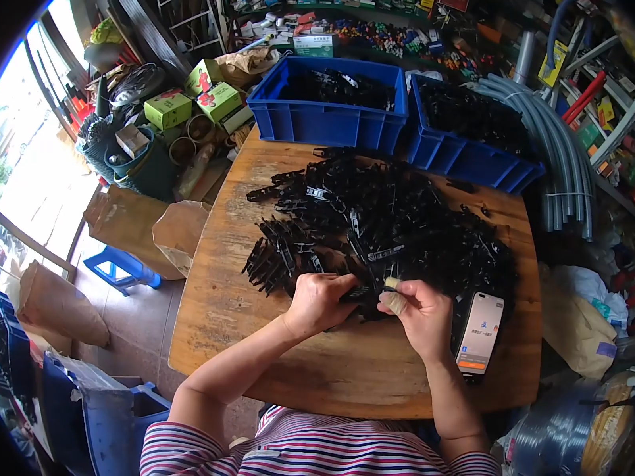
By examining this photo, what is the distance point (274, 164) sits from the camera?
0.525 meters

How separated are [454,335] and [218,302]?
408 millimetres

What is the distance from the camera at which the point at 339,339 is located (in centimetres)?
36.3

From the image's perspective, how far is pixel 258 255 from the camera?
16.61 inches

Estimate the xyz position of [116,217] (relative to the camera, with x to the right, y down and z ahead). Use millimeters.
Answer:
(-804, -92, 723)

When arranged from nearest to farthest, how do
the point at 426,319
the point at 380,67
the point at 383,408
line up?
the point at 426,319, the point at 383,408, the point at 380,67

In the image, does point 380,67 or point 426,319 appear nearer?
point 426,319

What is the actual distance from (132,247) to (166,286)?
0.496 metres

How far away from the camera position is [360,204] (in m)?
0.432

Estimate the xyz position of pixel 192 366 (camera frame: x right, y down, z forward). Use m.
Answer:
(-0.222, 0.217, 0.338)

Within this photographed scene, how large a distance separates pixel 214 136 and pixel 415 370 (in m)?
1.446

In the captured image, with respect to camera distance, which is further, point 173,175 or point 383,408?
point 173,175

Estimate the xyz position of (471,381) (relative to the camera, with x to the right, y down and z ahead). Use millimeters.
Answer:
(260, 245, 300)

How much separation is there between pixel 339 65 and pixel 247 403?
1.356 m

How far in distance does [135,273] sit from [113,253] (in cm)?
16.4

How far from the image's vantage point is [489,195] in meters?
0.478

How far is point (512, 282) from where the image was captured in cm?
37.0

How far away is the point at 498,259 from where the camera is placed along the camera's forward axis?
37.4 centimetres

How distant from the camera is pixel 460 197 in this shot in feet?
1.548

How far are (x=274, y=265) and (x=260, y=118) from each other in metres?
0.335

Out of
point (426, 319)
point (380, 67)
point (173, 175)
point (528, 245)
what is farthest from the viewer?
point (173, 175)

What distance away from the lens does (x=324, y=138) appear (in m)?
0.526

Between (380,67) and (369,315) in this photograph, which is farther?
(380,67)
